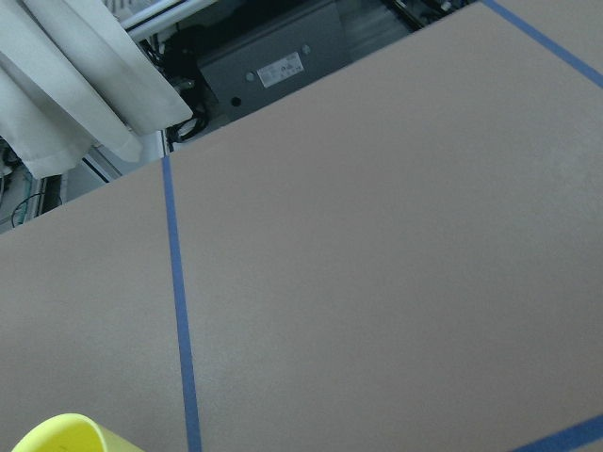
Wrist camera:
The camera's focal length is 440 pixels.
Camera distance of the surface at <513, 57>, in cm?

39.8 cm from the camera.

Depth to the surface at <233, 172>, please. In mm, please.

That's 436 mm.

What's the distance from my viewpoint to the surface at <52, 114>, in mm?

It's 962 mm away.

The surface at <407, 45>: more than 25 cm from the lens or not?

yes

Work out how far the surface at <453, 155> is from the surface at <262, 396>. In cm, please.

About 24.0 cm, straight-line.

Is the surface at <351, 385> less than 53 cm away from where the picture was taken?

yes

